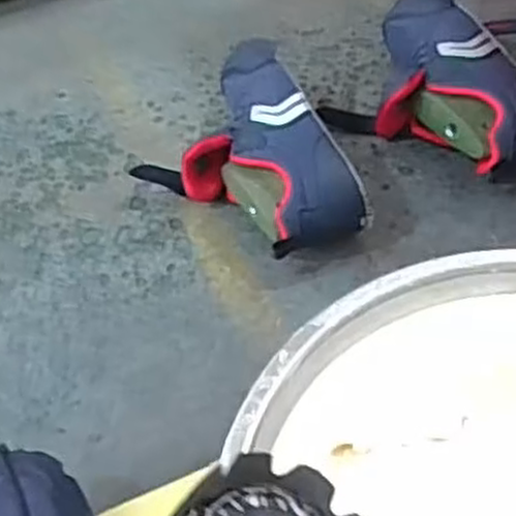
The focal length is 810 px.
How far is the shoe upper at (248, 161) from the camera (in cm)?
74.1
